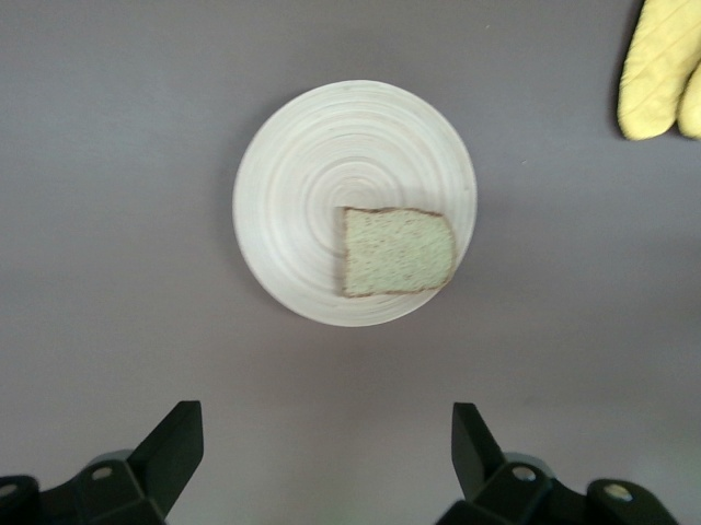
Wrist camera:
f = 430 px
How should I move — left/right, up/down — so the gripper aims at the plate @ x=354, y=142?
Right: 0.4 in; up: 7.3 in
hmm, the bread @ x=400, y=248... left of my hand or right?
Right
In the wrist camera, up or down from the end effector centerline, how far is the bread @ x=400, y=248?
Up: 2.1 in
